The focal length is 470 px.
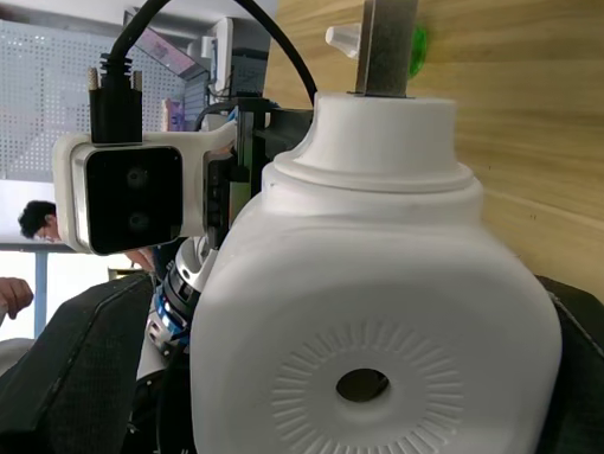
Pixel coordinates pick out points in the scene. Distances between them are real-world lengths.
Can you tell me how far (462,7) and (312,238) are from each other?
0.332m

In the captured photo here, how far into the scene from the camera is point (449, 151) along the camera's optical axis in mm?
72

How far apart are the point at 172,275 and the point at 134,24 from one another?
19.8cm

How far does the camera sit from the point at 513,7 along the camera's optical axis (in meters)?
0.298

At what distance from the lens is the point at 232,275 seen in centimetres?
6.8

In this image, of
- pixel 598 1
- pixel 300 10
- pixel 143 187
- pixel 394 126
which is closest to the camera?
pixel 394 126

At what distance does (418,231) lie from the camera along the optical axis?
0.223ft

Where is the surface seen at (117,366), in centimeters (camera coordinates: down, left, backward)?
(2.5, 3.2, -7.8)

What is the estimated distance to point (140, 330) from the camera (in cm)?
9.3

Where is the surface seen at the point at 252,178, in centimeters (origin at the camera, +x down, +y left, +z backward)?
(-1.8, 1.8, -17.1)

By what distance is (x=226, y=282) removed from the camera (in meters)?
0.068

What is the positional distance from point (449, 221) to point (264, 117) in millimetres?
117

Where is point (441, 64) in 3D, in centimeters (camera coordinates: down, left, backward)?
(-12.1, -10.4, -35.2)

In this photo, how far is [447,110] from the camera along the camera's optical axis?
0.232 feet

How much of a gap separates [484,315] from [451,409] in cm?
1.8

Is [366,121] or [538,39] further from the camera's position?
[538,39]

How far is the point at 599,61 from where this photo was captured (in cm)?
24.7

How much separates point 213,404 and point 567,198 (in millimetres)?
247

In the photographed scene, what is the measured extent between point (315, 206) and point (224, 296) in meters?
0.019

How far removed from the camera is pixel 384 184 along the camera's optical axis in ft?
0.222

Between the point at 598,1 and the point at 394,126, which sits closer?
the point at 394,126

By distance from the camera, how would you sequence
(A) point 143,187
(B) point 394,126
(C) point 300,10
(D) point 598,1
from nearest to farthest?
(B) point 394,126, (A) point 143,187, (D) point 598,1, (C) point 300,10

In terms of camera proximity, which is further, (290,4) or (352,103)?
(290,4)
